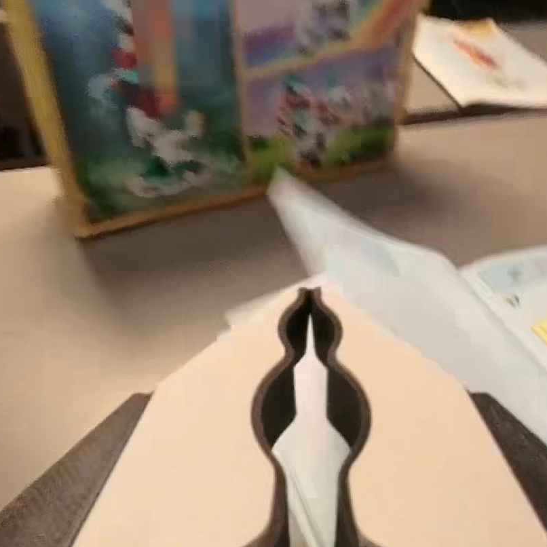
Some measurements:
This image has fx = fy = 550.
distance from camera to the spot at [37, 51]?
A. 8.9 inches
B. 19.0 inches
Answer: A
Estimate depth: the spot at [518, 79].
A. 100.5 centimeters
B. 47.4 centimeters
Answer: B
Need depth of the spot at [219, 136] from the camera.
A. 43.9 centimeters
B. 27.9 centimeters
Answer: B
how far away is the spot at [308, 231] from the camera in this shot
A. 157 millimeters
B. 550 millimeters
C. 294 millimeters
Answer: C
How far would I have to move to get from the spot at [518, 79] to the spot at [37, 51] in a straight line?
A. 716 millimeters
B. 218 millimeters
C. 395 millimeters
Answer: C
